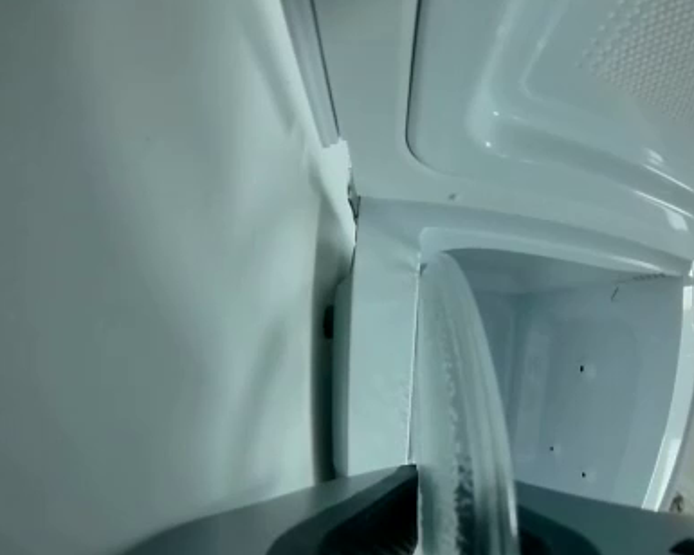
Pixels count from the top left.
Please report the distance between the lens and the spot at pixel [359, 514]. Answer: ~6.0 centimeters.
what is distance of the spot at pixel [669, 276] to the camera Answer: ~9.6 centimeters.
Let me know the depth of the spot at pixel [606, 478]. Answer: ~11.4 centimeters.
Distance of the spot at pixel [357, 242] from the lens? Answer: ~11.6 centimeters.
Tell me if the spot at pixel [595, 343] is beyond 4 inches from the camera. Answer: Yes.
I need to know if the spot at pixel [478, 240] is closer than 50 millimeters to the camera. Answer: No.
